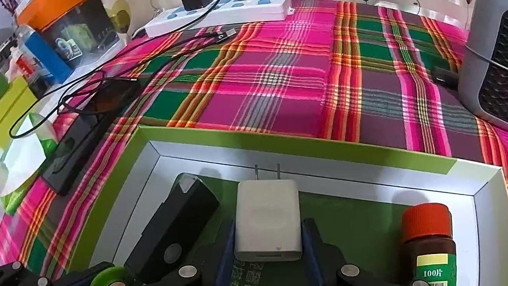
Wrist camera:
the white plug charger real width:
3 centimetres.
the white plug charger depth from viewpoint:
11 centimetres.
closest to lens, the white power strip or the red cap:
The red cap.
